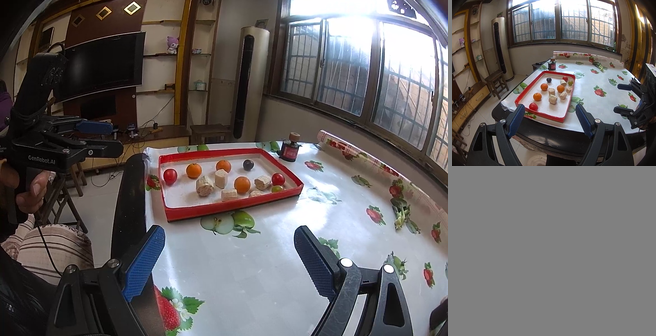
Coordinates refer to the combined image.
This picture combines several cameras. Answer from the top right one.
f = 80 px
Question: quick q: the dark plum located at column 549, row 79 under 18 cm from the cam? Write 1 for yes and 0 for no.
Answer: 0

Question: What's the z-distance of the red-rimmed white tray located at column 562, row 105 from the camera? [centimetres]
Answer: 30.6 cm

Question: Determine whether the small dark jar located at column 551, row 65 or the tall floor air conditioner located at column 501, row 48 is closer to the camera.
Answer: the small dark jar

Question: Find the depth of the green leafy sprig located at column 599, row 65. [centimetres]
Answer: 59.9 cm

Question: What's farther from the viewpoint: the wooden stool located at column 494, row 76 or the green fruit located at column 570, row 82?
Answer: the wooden stool

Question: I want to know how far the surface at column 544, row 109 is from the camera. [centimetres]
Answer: 29.3 cm

